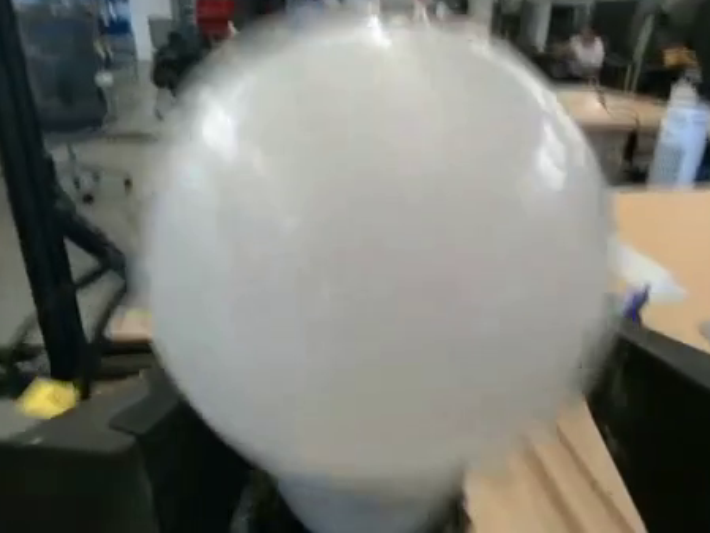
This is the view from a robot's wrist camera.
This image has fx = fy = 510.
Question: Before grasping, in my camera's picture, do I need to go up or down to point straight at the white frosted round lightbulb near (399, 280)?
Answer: Up.

